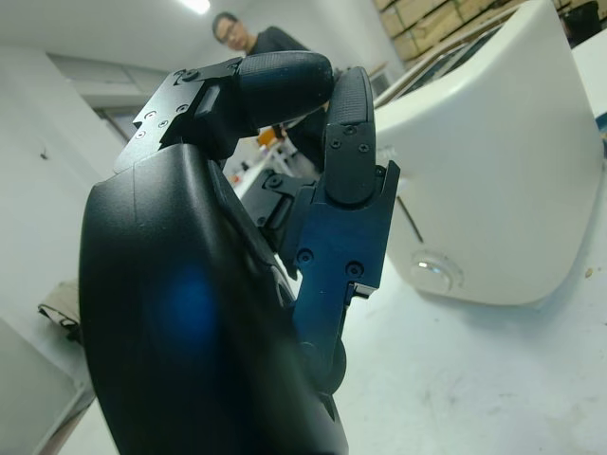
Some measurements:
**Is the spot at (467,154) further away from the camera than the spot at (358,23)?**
No.

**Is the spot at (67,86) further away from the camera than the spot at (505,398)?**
Yes.

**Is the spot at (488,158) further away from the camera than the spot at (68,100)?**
No.

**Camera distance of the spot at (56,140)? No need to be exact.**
I'd estimate 1.9 m.

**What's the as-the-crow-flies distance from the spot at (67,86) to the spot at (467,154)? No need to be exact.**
That's roughly 2.9 m.

